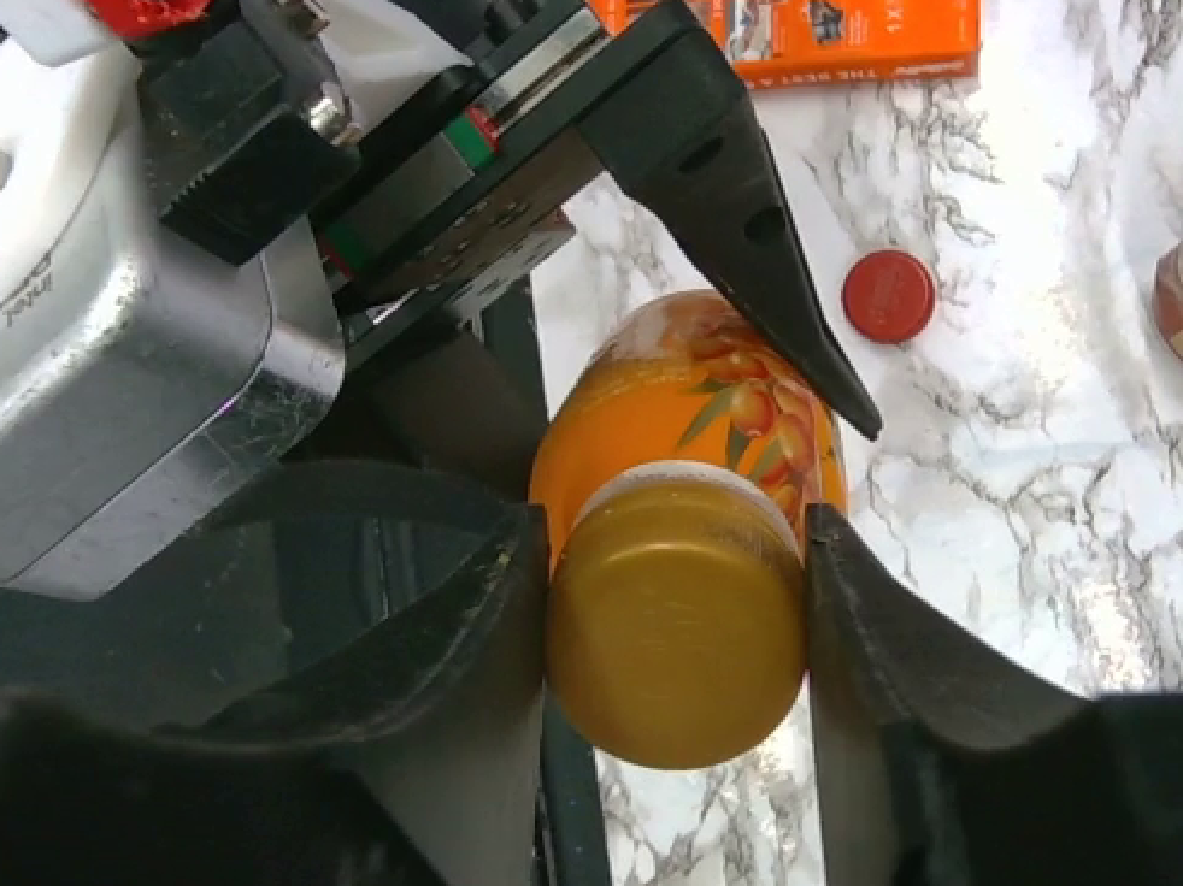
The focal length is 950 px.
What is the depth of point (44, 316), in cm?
7.6
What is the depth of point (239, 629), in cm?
49.3
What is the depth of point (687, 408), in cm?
16.3
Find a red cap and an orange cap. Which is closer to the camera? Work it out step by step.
Red cap: pixel (887, 294), depth: about 40.7 cm
Orange cap: pixel (675, 627), depth: about 12.1 cm
Comparison: 12.1 < 40.7
Closer to the camera: orange cap
